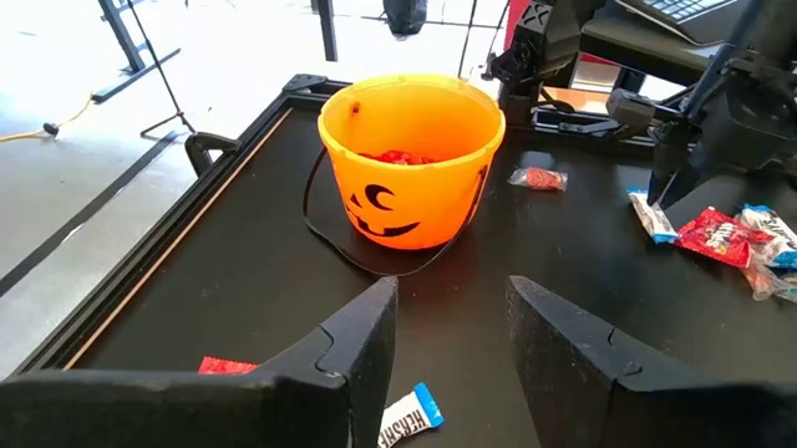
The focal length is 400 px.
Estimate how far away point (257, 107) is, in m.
2.284
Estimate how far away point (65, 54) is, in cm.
274.9
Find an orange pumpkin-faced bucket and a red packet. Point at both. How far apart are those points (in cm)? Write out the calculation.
Orange pumpkin-faced bucket: at (425, 116), depth ≈ 46.5 cm
Red packet: at (712, 235), depth ≈ 43.6 cm
Difference across the image ≈ 34.2 cm
Depth difference = 46.5 - 43.6 = 2.9 cm
Straight-line distance = √(difference across the image² + depth difference²) = √(34.2² + 2.9²) = 34.3 cm
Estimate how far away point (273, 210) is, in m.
0.490
